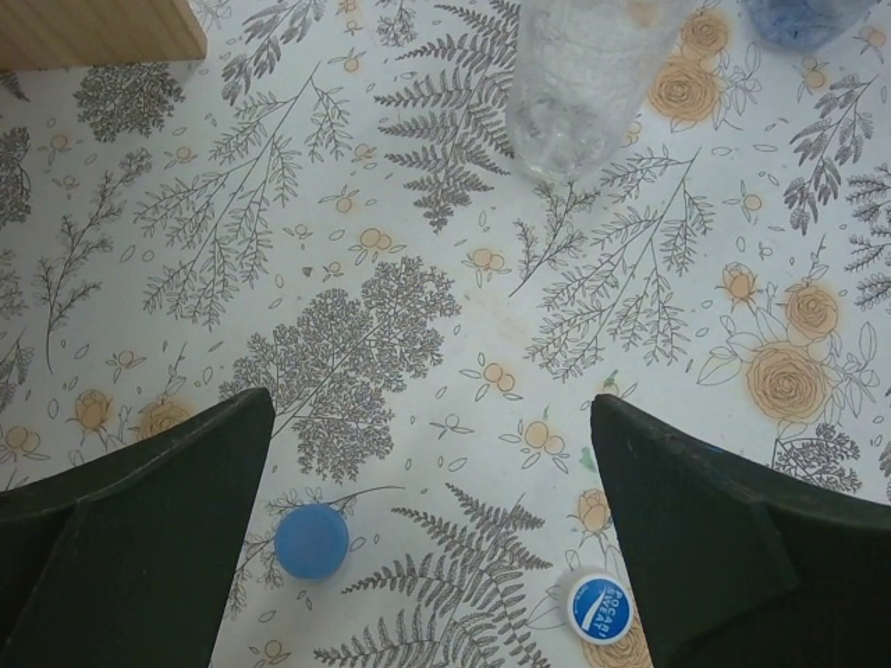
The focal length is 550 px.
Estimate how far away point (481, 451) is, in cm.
26.4
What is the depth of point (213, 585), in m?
0.11
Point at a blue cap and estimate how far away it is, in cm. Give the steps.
Pixel: (311, 535)
Opposite edges: (274, 542), (348, 542)
Size in the image = 348 - 274 = 74 px
True size ≈ 3.3 cm
Depth = focal length * true size / size in the image = 550 * 3.3 / 74 = 24.5 cm
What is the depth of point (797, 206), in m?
0.29
